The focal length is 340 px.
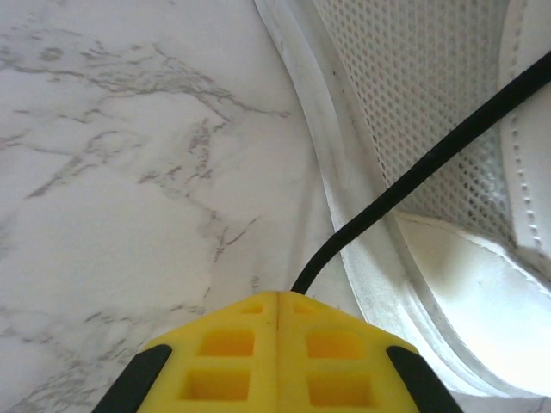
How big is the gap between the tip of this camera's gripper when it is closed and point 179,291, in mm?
29

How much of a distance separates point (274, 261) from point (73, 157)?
66mm

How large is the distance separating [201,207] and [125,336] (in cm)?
4.2

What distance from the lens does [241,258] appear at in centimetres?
10.4

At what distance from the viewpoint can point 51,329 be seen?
8.8 centimetres

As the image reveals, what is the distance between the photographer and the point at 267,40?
0.376ft

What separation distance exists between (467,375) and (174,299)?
0.273 ft

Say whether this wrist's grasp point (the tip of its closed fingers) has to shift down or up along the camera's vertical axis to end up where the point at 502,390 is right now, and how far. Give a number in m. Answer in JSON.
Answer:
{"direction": "down", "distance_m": 0.019}

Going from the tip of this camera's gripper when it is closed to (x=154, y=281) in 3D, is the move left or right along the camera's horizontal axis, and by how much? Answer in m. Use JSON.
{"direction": "left", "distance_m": 0.035}

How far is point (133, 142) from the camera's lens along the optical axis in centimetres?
9.9

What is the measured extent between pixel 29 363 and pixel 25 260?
27 mm

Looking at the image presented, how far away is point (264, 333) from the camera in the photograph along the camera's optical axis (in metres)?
0.070

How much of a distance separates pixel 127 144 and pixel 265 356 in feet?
0.236

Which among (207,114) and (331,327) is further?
(207,114)

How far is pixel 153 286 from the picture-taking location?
0.096 m

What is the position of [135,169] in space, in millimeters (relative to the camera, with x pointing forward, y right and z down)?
(99, -41, -10)

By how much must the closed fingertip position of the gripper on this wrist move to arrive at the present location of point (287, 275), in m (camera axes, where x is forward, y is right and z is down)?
(0.012, 0.003, -0.007)

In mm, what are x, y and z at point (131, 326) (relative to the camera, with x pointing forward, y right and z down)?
(94, -40, 34)

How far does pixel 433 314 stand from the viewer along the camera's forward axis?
0.087 metres

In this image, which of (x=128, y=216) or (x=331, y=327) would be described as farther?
(x=128, y=216)

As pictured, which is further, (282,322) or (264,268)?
(264,268)

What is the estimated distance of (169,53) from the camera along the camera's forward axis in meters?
0.105

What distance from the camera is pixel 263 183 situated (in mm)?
109

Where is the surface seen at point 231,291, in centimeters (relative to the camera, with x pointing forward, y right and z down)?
(10.2, -1.3, 2.6)

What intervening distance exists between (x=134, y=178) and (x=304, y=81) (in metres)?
0.062
